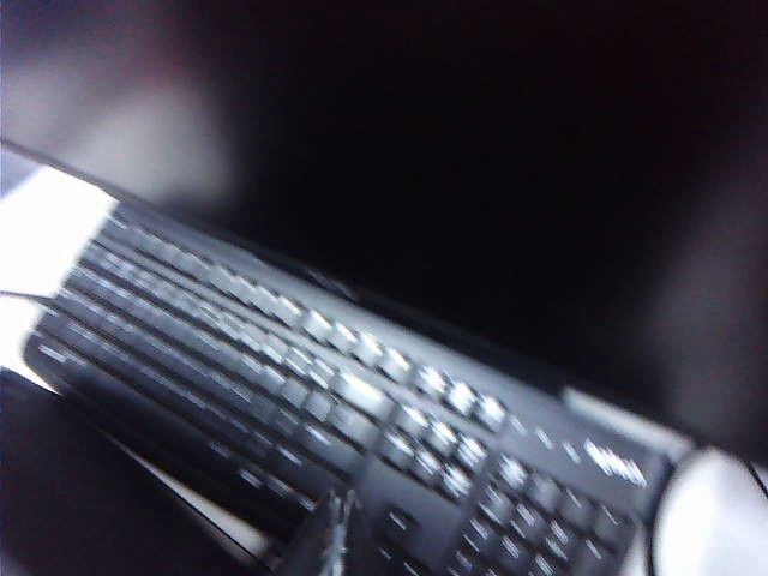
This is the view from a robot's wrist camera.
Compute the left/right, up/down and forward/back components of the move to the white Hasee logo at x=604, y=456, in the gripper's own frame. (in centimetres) right by 12.5 cm / down by 16.0 cm / forward by 15.2 cm
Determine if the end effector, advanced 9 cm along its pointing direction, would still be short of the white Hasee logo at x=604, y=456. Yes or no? yes
